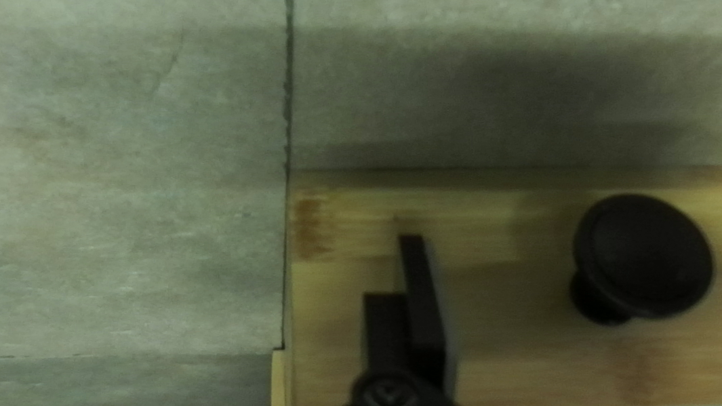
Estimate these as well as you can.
The 3D distance between the round black knob at 645,258 and the spot at 306,301 comes to 77 mm.
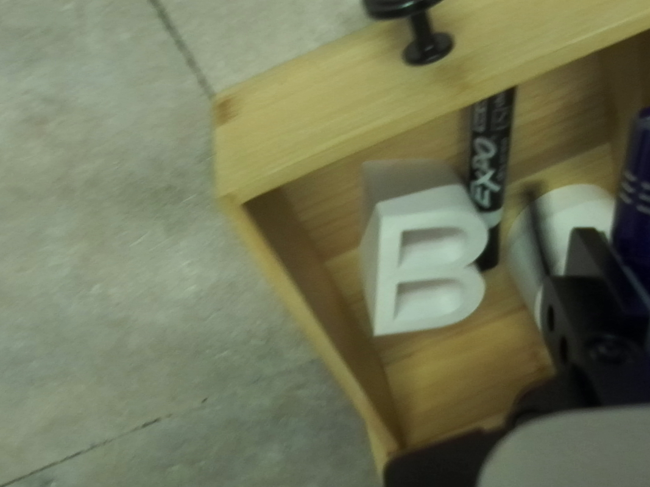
The 3D distance between the spot at 317,47 and the drawer at 459,77 comes to 71 mm.
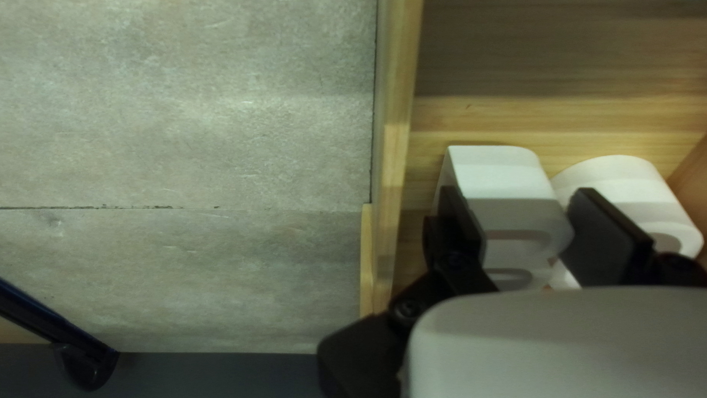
The 3D distance between the spot at 289,243 and the white letter block at 493,173 comes to 161 mm.
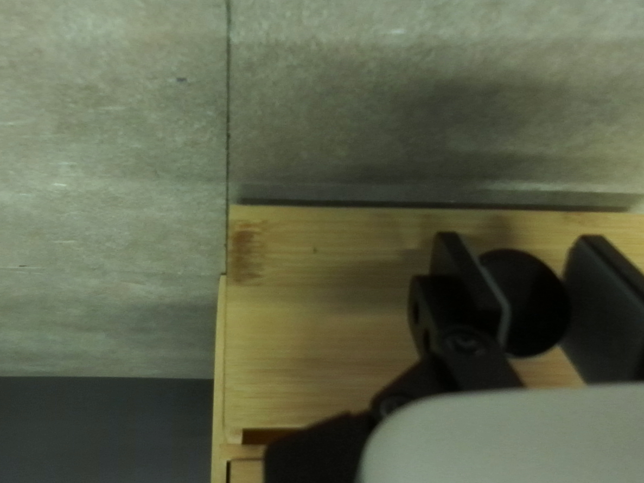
The 3D distance between the spot at 635,39 and the round black knob at 532,306 comes to 69 mm.
